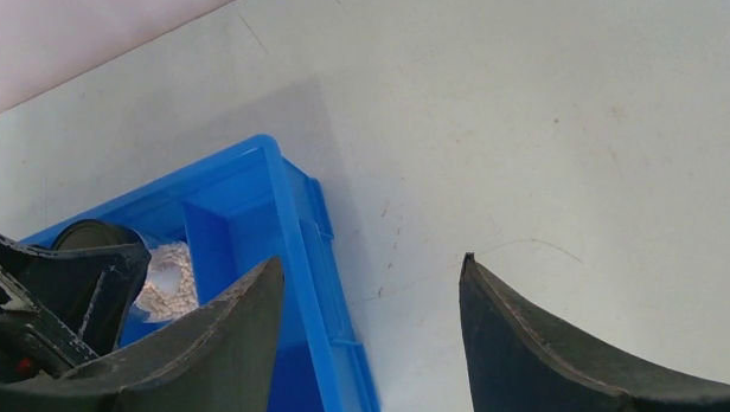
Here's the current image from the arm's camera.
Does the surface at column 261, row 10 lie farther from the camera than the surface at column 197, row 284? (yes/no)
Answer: Yes
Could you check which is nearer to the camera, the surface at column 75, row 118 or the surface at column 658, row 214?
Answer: That would be the surface at column 658, row 214.
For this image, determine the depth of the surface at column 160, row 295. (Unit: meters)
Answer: Roughly 0.383 m from the viewpoint.
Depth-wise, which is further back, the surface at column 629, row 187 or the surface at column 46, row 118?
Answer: I'd go with the surface at column 46, row 118.
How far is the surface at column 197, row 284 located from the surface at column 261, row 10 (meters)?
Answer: They're about 0.266 m apart.
